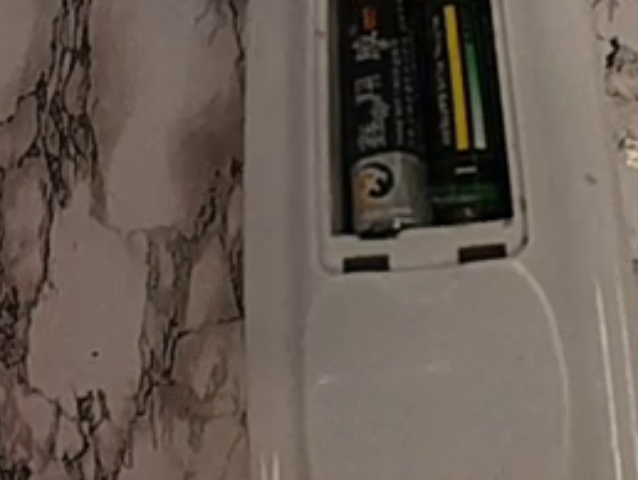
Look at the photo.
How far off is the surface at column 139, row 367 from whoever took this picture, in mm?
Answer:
227 mm
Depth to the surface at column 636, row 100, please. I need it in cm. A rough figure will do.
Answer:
17 cm
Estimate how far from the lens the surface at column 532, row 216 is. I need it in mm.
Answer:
92 mm
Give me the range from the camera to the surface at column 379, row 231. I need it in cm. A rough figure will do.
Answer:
10 cm
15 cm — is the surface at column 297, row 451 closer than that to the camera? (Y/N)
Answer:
Y
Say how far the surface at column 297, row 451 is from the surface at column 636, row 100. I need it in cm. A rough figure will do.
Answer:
12 cm
